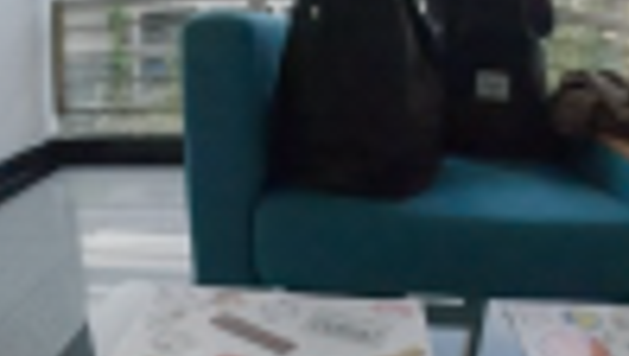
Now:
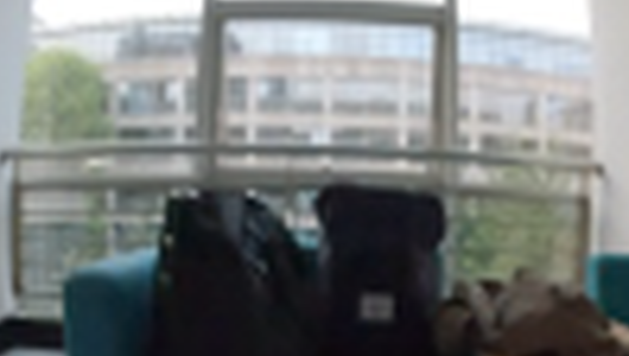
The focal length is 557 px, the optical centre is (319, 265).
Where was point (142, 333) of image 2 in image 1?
[268, 86]
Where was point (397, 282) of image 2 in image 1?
[514, 62]
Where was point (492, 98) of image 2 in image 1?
out of view
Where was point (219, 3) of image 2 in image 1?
out of view
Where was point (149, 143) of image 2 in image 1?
out of view
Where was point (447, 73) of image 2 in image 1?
out of view
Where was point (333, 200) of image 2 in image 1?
out of view
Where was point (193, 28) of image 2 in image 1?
out of view
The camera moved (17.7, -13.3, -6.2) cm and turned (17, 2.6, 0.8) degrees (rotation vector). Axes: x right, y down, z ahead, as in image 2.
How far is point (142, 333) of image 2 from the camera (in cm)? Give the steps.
Match in image 1: (268, 86)
Lens distortion: too large to triangulate
Depth ≈ 88.0 cm
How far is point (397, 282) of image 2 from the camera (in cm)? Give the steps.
Match in image 1: (514, 62)
Lens distortion: too large to triangulate
Depth ≈ 121.4 cm
